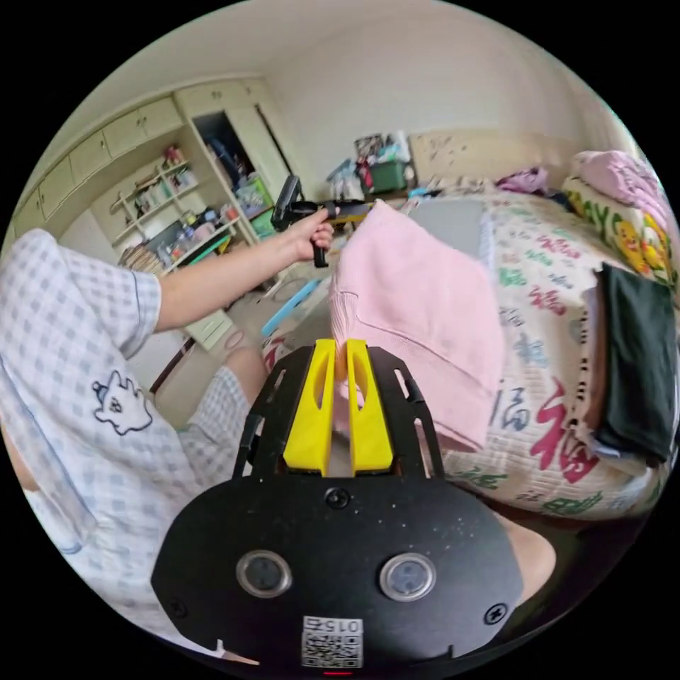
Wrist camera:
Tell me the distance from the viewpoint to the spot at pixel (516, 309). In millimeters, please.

519 mm.

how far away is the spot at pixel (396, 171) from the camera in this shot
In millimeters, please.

1948 mm.

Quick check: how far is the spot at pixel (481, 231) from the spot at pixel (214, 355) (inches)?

118.5 in.

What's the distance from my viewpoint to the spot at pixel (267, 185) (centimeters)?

242.7 cm.

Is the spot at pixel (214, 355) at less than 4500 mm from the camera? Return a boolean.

True

